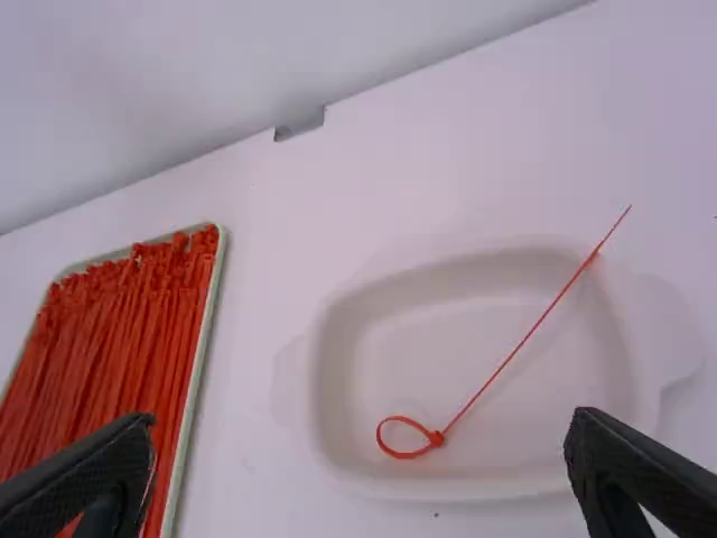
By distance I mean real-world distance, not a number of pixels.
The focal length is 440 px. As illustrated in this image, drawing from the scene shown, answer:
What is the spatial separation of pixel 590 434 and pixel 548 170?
0.292m

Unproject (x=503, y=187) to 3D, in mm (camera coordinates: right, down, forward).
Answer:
(113, -68, 346)

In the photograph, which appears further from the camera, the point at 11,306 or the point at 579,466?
the point at 11,306

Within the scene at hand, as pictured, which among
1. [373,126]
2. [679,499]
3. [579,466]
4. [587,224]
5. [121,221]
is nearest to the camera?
[679,499]

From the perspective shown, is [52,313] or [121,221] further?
[121,221]

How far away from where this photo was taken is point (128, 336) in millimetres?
414

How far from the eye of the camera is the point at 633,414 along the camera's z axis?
20.5cm

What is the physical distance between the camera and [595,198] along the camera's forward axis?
0.309 meters

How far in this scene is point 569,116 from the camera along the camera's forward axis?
13.97 inches

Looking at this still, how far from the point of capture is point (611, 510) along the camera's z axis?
0.081 m

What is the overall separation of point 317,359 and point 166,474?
0.155 m

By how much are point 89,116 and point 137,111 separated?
6.2cm

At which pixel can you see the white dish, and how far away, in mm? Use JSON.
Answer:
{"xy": [493, 476], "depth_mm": 228}

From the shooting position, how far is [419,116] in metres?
0.431

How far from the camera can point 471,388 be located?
275mm

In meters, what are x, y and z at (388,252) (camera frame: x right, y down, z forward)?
(0.023, -0.017, 0.360)

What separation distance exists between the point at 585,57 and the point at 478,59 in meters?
0.100

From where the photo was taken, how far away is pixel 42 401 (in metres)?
0.424
